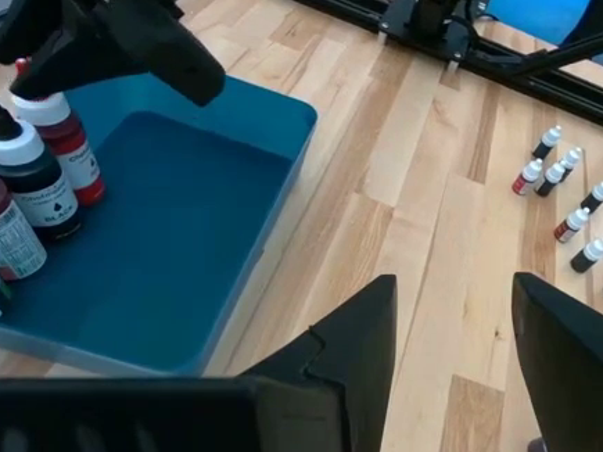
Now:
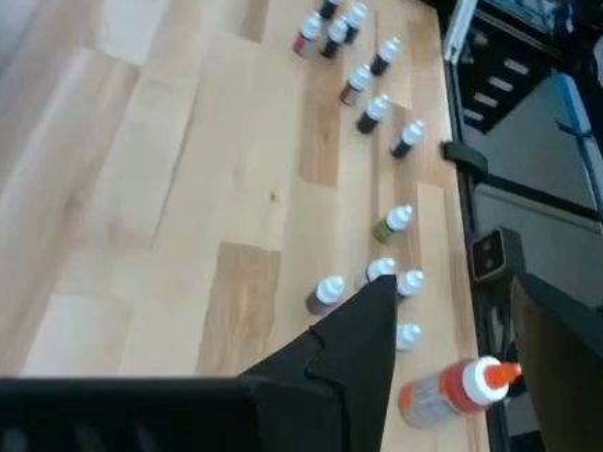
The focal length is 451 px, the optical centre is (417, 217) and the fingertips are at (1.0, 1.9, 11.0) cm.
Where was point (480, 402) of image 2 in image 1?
out of view
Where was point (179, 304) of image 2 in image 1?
[418, 434]
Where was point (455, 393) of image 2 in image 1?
out of view
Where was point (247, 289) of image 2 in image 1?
[474, 427]
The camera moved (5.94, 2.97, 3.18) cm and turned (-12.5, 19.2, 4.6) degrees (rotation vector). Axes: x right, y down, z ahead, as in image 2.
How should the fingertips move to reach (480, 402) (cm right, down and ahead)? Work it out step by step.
In image 1: out of view, so can't triangulate
Estimated depth ≈ 28.3 cm
Right of the camera = (x − centre x) × depth ÷ focal length = (480 − 417) × 28.3 ÷ 451 = 4.0 cm
Down from the camera = (y − centre y) × depth ÷ focal length = (402 − 217) × 28.3 ÷ 451 = 11.6 cm
Offset = (right, down, depth) − fingertips = (4.0, 11.6, 28.3) − (1.0, 1.9, 11.0) = (3.0, 9.7, 17.3) cm
Between the fingers? no
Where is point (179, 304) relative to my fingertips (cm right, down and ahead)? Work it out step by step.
In image 1: (418, 434)
Lens distortion: small
Corrected for the turn = (418, 434) rotated by (12.5, -19.2, -4.6) degrees = (280, 335)
Parallax in x = 280 − 179 = 101 px
Pixels from centre = 280 − 417 = -137 px
Depth = (focal length × move right − pixels from centre × move ahead) ÷ parallax = (451 × 5.94 − (-137) × 3.18) ÷ 101 = (2678.94 − (-435.66)) ÷ 101 = 3114.6 ÷ 101 = 30.8 cm
Right of the camera ≈ -16.4 cm
Down from the camera ≈ 6.0 cm
Offset = (right, down, depth) − fingertips = (-16.4, 6.0, 30.8) − (1.0, 1.9, 11.0) = (-17.4, 4.1, 19.8) cm
Between the fingers? no
